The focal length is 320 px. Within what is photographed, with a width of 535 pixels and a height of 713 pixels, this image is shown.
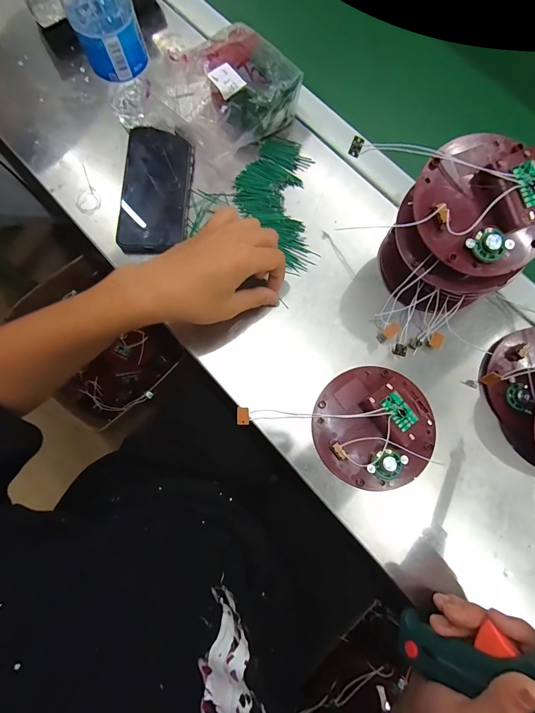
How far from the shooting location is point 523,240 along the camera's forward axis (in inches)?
11.04

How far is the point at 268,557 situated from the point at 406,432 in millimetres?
249

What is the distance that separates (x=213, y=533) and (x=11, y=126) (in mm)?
735

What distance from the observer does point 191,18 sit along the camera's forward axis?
1.528 ft

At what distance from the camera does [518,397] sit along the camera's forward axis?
0.326m

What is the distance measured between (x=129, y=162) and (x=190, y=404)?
34.5 centimetres

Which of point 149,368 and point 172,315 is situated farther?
point 149,368

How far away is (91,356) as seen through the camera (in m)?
0.328

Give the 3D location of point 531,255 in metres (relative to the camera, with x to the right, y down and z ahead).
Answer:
(0.233, -0.089, 0.285)

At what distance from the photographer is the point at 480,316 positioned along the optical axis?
0.384m

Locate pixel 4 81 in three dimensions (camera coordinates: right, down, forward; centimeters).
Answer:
(-43.1, -45.0, 53.0)

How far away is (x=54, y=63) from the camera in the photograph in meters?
0.437

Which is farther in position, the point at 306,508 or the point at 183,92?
the point at 306,508

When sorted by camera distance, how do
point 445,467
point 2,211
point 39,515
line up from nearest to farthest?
point 39,515 < point 445,467 < point 2,211

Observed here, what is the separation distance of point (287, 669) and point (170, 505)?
1.059ft

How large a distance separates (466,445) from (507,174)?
0.933 ft

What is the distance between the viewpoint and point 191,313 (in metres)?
0.295

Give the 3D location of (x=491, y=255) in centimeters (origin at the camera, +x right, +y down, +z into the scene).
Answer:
(19.1, -8.6, 27.7)

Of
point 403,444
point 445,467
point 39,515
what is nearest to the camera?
point 39,515

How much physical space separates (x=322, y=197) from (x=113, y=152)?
0.876 ft

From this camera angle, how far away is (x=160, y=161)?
42.8 centimetres

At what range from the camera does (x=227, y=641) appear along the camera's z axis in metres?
0.262

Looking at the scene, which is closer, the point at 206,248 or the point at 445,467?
the point at 206,248
